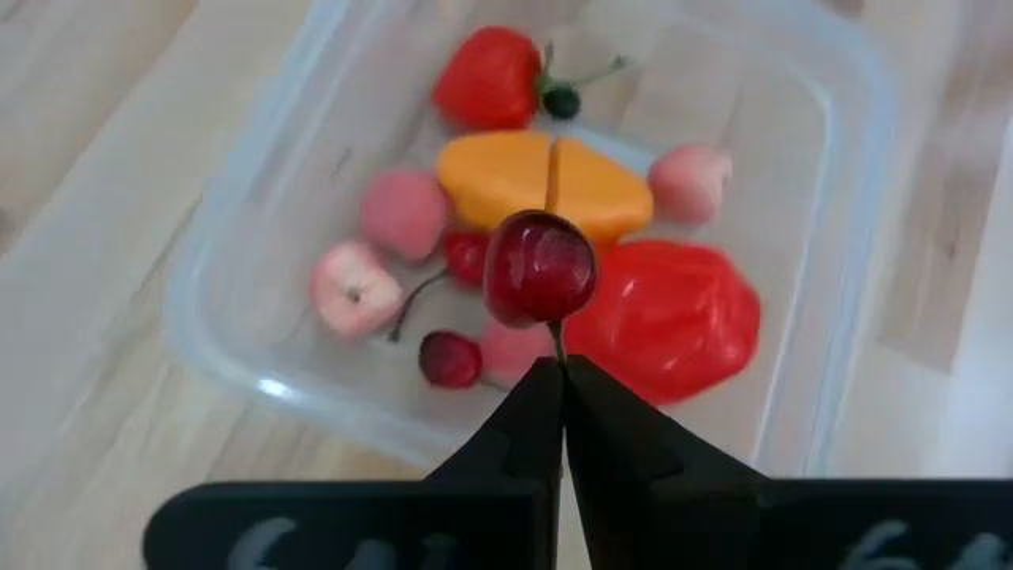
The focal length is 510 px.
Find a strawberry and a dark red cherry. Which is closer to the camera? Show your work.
Strawberry: pixel (486, 79), depth ≈ 18.1 cm
Dark red cherry: pixel (540, 271), depth ≈ 9.4 cm
Compare the depths: 9.4 < 18.1
Closer: dark red cherry
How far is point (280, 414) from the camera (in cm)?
17.8
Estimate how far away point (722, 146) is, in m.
0.23
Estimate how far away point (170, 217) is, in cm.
18.7
